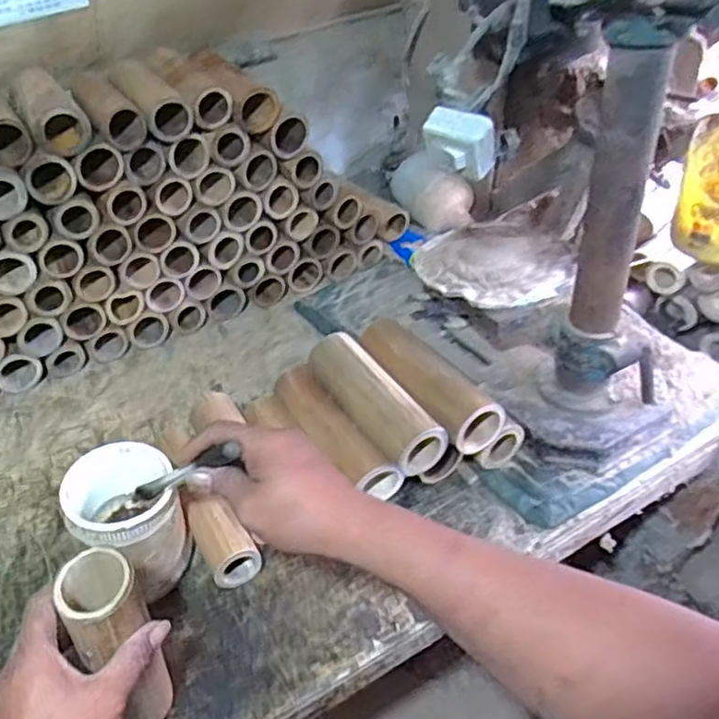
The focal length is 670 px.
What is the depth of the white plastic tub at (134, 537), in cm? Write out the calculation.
Edges: (68, 468), (186, 571)
Physical size: about 14.4 cm
Size in pixels = sqrt((186 - 68)^2 + (571 - 468)^2) = 157 px
Depth = focal length * physical size / size in pixels = 670 * 14.4 / 157 = 61.5 cm
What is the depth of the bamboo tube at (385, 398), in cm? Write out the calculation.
Edges: (315, 344), (435, 464)
Physical size: about 18.0 cm
Size in pixels = sqrt((435 - 315)^2 + (464 - 344)^2) = 170 px
Depth = focal length * physical size / size in pixels = 670 * 18.0 / 170 = 70.9 cm
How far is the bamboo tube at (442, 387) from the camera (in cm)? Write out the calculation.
Edges: (378, 320), (492, 444)
Physical size: about 17.8 cm
Size in pixels = sqrt((492 - 378)^2 + (444 - 320)^2) = 168 px
Depth = focal length * physical size / size in pixels = 670 * 17.8 / 168 = 71.0 cm
